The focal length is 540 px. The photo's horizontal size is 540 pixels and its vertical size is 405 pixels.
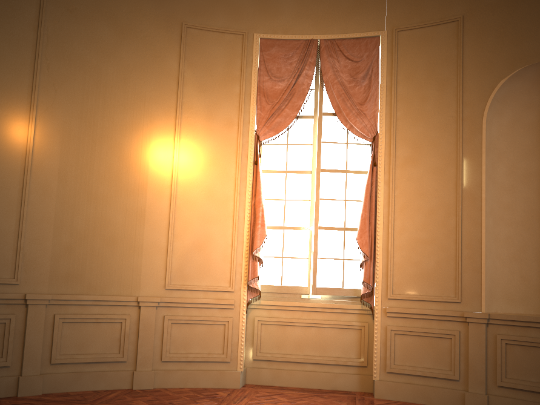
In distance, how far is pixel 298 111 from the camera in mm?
5817

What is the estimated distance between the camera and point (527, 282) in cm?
497

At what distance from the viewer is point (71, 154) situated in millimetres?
5180

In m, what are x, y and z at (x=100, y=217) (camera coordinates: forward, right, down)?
(5.25, -1.64, 0.15)

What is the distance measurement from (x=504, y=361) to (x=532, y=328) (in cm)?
38

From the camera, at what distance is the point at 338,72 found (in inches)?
229

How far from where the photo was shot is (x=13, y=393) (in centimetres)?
464

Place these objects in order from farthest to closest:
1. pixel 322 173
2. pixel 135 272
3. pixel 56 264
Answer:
1. pixel 322 173
2. pixel 135 272
3. pixel 56 264

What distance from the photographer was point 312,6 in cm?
596

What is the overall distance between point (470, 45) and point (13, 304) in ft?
16.0

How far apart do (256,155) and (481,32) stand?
2.51m

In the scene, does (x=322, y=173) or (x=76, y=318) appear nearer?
(x=76, y=318)

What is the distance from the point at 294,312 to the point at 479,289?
1883 millimetres

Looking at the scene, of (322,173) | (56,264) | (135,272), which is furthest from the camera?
(322,173)

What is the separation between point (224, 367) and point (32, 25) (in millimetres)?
3751

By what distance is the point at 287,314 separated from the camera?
569 cm

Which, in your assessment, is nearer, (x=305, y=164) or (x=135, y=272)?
(x=135, y=272)

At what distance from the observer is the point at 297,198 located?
5867mm

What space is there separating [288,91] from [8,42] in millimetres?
2674

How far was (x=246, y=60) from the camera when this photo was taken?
232 inches

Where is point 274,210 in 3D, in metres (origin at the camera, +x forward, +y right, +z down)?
(5.89, 0.05, 0.09)

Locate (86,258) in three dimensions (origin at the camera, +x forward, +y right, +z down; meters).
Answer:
(5.15, -1.74, 0.54)

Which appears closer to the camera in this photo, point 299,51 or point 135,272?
point 135,272
